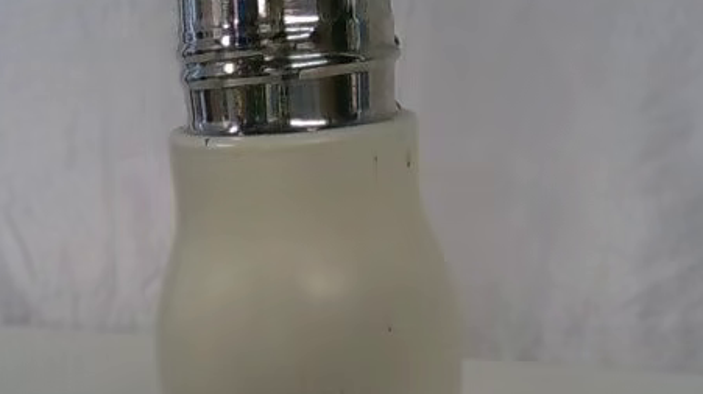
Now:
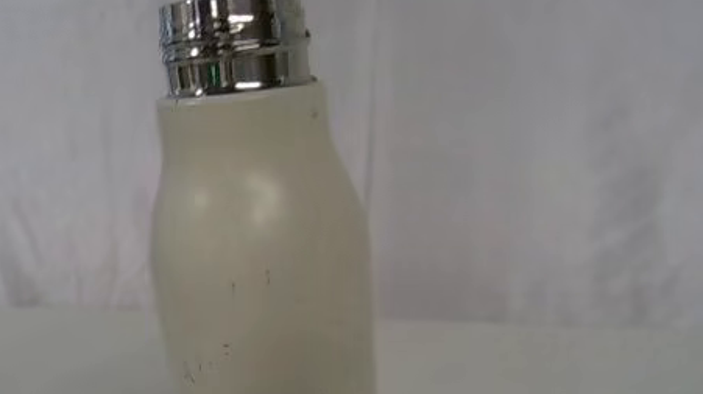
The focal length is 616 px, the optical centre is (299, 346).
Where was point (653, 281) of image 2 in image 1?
out of view
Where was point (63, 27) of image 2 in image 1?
[63, 24]
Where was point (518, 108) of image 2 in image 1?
[565, 126]
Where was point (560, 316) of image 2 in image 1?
[601, 355]
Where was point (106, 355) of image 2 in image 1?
[102, 387]
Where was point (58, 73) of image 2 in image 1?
[57, 75]
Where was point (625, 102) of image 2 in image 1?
[687, 123]
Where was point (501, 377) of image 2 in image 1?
out of view
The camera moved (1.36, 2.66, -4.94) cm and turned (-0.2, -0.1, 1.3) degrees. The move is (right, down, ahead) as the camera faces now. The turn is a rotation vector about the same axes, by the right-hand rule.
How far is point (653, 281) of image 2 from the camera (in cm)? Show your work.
Same point in image 1: out of view, so can't triangulate
Depth ≈ 51.3 cm
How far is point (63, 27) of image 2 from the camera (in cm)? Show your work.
Same point in image 1: (63, 24)
Lens distortion: small
Corrected for the turn = (63, 24) rotated by (0.2, 0.1, -1.3) degrees = (57, 27)
Disparity in x = 57 - 63 = -6 px, too small to triangulate
Depth ≈ 57.7 cm
